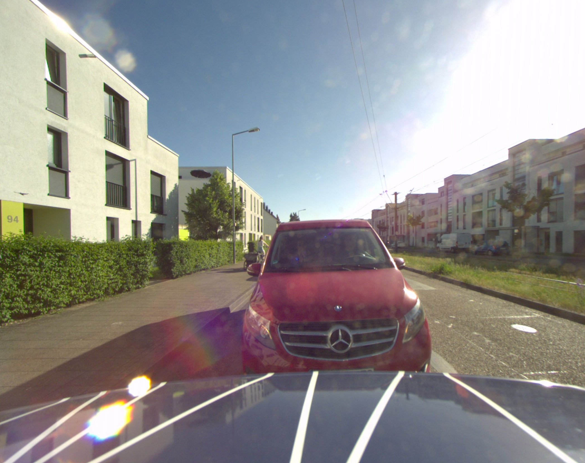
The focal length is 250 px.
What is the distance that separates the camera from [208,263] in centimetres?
1321

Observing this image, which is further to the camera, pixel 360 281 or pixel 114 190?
pixel 114 190

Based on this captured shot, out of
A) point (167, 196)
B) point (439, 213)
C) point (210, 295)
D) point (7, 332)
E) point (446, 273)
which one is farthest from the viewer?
point (439, 213)

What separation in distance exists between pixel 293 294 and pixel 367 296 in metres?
0.76

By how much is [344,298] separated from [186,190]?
2427 cm

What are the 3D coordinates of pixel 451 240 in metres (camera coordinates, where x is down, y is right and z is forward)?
(1.14, 20.11, 30.01)

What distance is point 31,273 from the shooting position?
5125mm

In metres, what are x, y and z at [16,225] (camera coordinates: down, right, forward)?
(-0.13, -8.12, 8.40)

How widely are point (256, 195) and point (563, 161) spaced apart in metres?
37.1

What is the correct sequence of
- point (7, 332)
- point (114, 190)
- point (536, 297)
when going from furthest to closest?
point (114, 190), point (536, 297), point (7, 332)

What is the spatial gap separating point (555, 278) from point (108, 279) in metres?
15.2

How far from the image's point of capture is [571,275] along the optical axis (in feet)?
31.5

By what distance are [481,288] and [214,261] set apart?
39.4 ft

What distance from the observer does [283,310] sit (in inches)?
93.1

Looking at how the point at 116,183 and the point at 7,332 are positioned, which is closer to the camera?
the point at 7,332

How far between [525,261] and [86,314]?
25.0 meters

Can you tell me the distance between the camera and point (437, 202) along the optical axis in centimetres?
5229

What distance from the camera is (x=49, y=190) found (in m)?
9.53

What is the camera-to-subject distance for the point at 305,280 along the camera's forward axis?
2.97 metres

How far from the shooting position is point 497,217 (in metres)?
32.4

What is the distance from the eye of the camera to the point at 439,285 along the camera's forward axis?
26.9ft

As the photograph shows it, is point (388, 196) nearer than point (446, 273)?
No

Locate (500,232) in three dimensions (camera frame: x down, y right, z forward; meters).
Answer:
(0.10, 26.42, 29.77)
